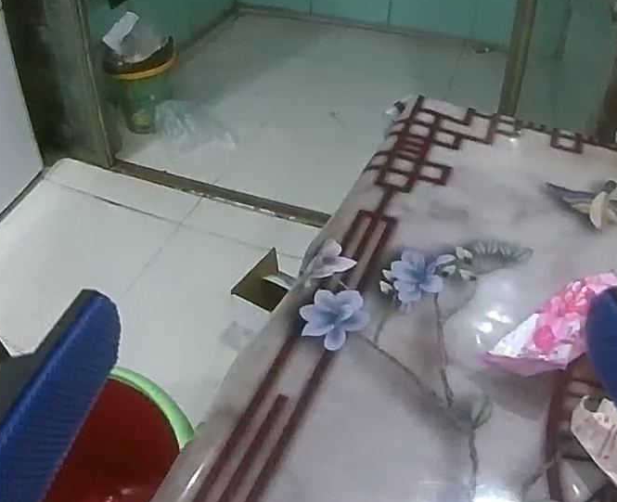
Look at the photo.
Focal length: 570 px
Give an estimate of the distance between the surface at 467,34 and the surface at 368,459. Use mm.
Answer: 2505 millimetres
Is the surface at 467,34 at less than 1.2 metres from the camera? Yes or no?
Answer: no
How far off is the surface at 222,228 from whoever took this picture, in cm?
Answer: 166.9 centimetres
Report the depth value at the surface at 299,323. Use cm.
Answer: 49.6 centimetres
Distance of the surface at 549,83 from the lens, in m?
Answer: 1.183 metres
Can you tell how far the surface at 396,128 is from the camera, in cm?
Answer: 70.6 centimetres
